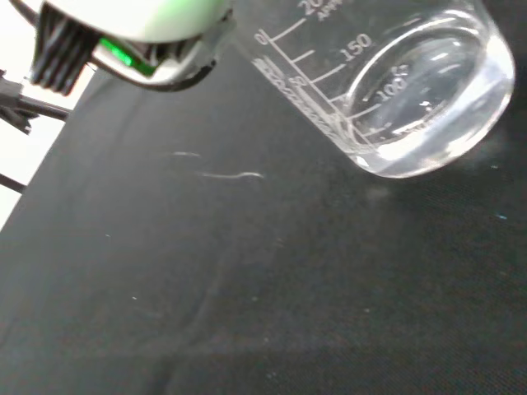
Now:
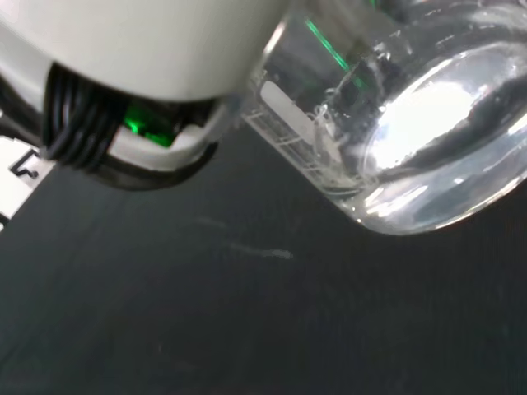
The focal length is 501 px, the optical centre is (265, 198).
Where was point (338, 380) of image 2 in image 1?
[302, 303]
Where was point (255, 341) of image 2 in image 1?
[221, 272]
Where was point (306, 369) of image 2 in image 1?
[270, 295]
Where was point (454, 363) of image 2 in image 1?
[432, 264]
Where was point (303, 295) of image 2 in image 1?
[270, 214]
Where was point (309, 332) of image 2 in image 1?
[274, 254]
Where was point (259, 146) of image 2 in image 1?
[236, 63]
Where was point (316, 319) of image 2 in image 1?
[282, 238]
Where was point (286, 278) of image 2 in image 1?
[254, 198]
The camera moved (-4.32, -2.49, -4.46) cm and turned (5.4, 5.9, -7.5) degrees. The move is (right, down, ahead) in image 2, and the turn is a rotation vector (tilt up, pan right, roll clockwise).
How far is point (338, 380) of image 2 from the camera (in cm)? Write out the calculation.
Match in image 1: (302, 303)
Lens distortion: small
Without the rotation = (302, 303) rotated by (-5.4, -5.9, 7.5) degrees = (233, 354)
Disparity in x = 233 - 338 = -105 px
Pixels from centre = 233 - 265 = -32 px
Depth = (focal length · move right - pixels from centre · move ahead) / disparity = (501 · (-4.32) - (-32) · (-4.46)) / (-105) = (-2164.32 - 142.72) / (-105) = -2307.04 / (-105) = 22.0 cm
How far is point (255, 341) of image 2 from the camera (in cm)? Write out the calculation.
Match in image 1: (221, 272)
Lens distortion: small
Without the rotation = (221, 272) rotated by (-5.4, -5.9, 7.5) degrees = (154, 312)
Disparity in x = 154 - 255 = -101 px
Pixels from centre = 154 - 265 = -111 px
Depth = (focal length · move right - pixels from centre · move ahead) / disparity = (501 · (-4.32) - (-111) · (-4.46)) / (-101) = (-2164.32 - 495.06) / (-101) = -2659.38 / (-101) = 26.3 cm
